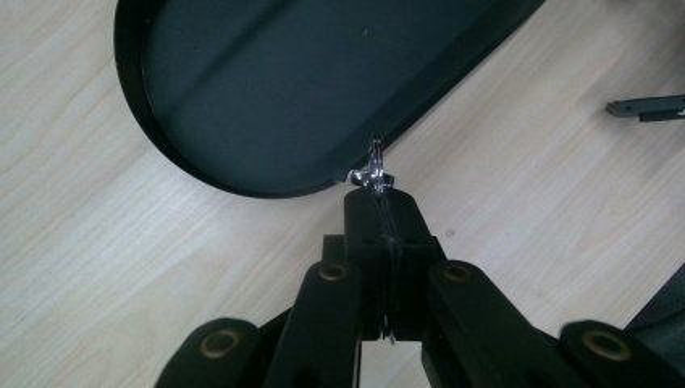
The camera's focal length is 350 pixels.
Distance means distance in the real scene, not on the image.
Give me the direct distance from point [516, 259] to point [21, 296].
30.7 centimeters
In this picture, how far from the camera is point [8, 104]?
19.2 centimeters
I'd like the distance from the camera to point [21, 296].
19.9 centimeters
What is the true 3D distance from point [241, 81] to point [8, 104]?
12.6 centimeters
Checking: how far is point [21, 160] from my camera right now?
19.5 centimeters
